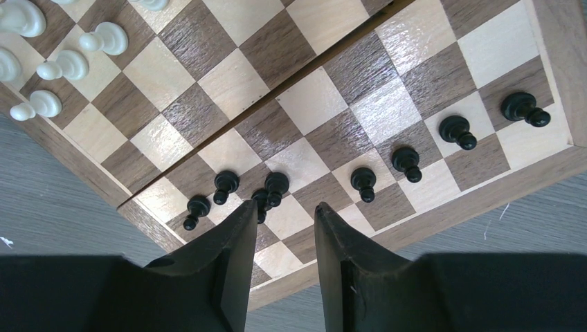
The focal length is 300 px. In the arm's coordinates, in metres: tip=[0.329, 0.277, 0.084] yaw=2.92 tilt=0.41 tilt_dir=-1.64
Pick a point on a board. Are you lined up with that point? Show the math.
Board: pixel (387, 111)
Spot straight below the gripper: (289, 167)
Gap right in the image ≈ 0.055 m
Gap up in the image ≈ 0.038 m
Image right, in the arm's axes = (cos(yaw), sin(yaw)) = (cos(2.92), sin(2.92)) = (-0.976, 0.220)
Image up, in the arm's axes = (-sin(yaw), cos(yaw)) = (-0.220, -0.976)
Move = gap right · image right + gap up · image up = 0.055 · (-0.976, 0.220) + 0.038 · (-0.220, -0.976) = (-0.062, -0.025) m
Goal = tip + move = (0.329, 0.277) + (-0.062, -0.025) = (0.267, 0.252) m
Distance to move = √((-0.062)² + (-0.025)²) = 0.067 m
Lined up (within 0.02 m)? 0.067 ≥ 0.02, so no
